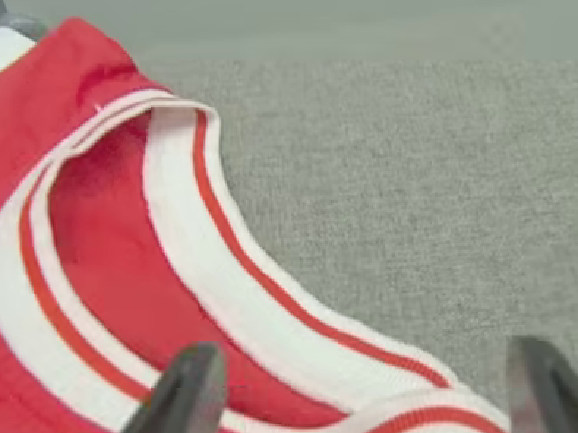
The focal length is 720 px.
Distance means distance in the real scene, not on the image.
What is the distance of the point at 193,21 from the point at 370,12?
144mm

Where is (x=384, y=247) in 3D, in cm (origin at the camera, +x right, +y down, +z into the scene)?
(2.4, 0.8, 18.2)

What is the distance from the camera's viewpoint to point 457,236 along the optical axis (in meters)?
0.18

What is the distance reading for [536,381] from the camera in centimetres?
9.2

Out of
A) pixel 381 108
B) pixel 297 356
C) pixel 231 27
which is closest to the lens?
pixel 297 356

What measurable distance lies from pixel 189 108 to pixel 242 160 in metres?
0.03

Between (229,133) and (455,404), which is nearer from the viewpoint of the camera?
(455,404)

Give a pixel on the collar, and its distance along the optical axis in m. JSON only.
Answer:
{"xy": [258, 299], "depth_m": 0.168}

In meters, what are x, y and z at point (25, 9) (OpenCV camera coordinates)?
(-0.205, -0.161, 0.603)

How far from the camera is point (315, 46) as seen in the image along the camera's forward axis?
11.17 inches

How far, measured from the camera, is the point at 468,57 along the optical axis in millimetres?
258

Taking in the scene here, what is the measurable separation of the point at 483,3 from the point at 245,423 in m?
0.55

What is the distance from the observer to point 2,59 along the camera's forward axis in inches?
10.59

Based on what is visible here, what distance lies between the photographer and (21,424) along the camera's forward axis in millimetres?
140

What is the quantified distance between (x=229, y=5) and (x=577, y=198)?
0.46 meters

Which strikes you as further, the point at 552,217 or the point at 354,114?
the point at 354,114

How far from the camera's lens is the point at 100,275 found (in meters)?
0.17

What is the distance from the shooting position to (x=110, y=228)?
0.622ft
